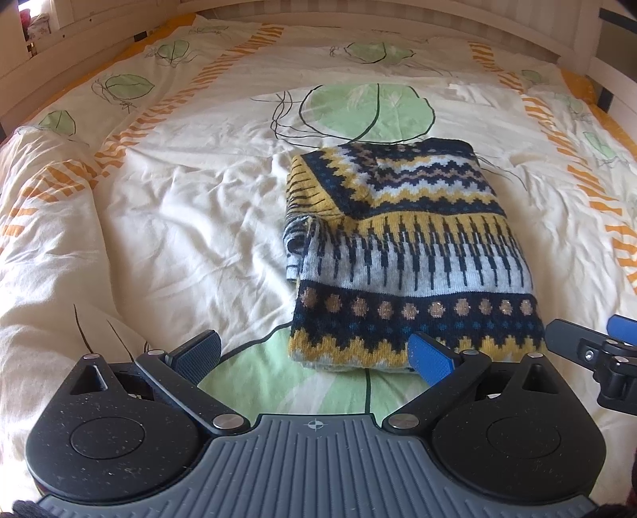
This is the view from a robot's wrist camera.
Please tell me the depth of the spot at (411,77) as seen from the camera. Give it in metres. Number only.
0.566

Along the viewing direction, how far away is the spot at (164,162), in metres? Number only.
0.372

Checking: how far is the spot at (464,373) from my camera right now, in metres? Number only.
0.080

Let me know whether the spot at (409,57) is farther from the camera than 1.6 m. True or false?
false

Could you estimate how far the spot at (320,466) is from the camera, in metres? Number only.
0.048

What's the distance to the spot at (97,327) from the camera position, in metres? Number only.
0.177

